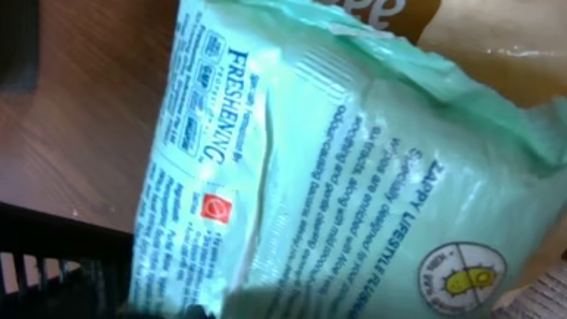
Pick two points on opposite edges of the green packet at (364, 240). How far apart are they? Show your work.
Real span ≈ 7.4 cm
Opposite edges: (156, 134), (490, 305)
Span in pixels = √((490 - 156)² + (305 - 134)²) = 375 px
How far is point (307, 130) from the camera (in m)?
0.080
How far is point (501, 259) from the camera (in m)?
0.075
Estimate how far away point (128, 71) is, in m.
0.229
